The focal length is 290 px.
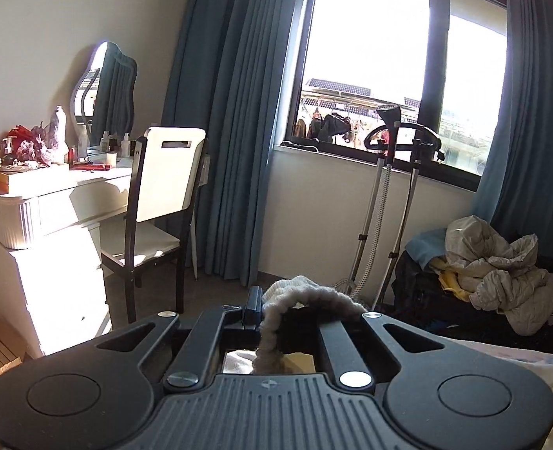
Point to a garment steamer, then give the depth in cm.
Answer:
(385, 187), 119.5 cm

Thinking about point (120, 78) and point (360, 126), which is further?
point (360, 126)

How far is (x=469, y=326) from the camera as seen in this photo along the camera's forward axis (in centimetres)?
97.8

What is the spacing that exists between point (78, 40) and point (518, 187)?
89.40 inches

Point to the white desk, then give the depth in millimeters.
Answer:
(57, 205), 666 millimeters

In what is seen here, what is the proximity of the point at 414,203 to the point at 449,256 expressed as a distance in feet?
1.358

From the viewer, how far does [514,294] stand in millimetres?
918

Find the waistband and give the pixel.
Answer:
(296, 295)

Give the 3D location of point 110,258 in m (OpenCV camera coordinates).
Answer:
(-0.657, 0.133, 1.027)

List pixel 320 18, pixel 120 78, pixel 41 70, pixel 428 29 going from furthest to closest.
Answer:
pixel 320 18, pixel 428 29, pixel 120 78, pixel 41 70

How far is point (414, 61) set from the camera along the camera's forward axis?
141.1cm

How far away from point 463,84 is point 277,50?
1.119 meters

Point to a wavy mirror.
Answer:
(109, 87)

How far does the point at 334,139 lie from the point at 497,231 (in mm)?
1116

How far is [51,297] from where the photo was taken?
67.9cm

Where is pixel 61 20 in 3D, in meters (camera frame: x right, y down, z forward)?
(-0.842, -0.812, 0.702)

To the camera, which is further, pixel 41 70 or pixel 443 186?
pixel 443 186

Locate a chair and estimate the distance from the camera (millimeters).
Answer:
(162, 197), 1042 millimeters

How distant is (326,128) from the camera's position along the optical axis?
1.698m

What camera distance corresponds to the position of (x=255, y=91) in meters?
1.448

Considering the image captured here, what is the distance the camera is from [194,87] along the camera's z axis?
1.528 m

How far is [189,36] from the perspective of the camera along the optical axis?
1.442m
